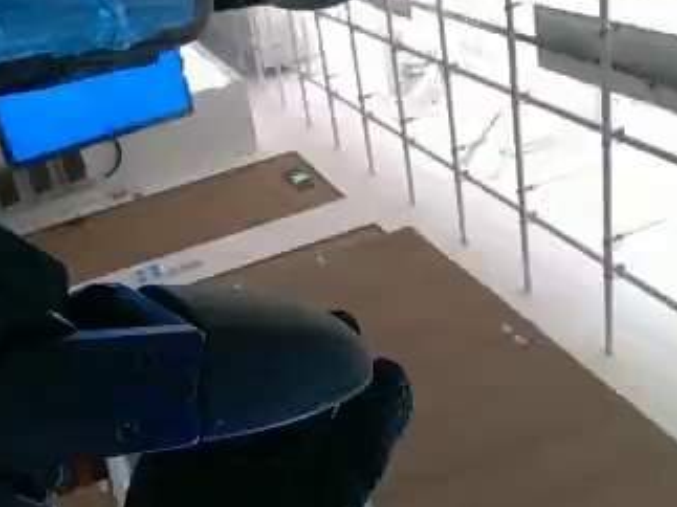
Prompt: What is the depth value of the spot at pixel <344, 122>, in meters? Digits only.
Response: 5.13

Prompt: What is the depth value of the spot at pixel <466, 130>, in meters? Digits only.
Response: 4.26

Prompt: What is the depth value of the spot at pixel <510, 449>, in meters? Digits only.
Response: 2.85

Prompt: What is the depth value of the spot at pixel <560, 38>, in meters? Digits only.
Response: 3.38

Prompt: What is the depth value of the spot at pixel <24, 185>, in meters? Digits only.
Response: 4.86

